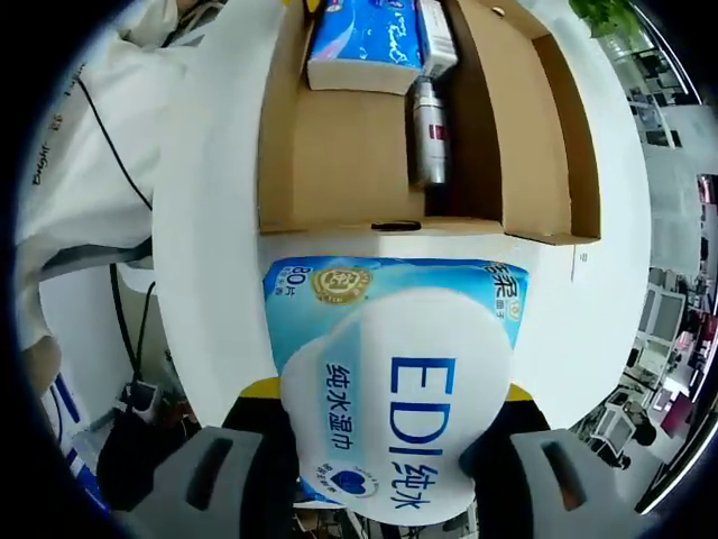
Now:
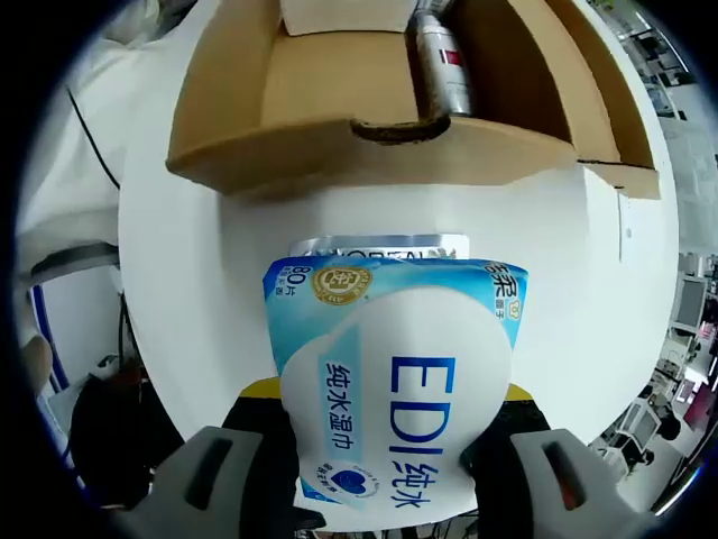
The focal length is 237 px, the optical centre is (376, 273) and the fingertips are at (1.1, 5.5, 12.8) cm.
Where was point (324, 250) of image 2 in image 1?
[326, 252]
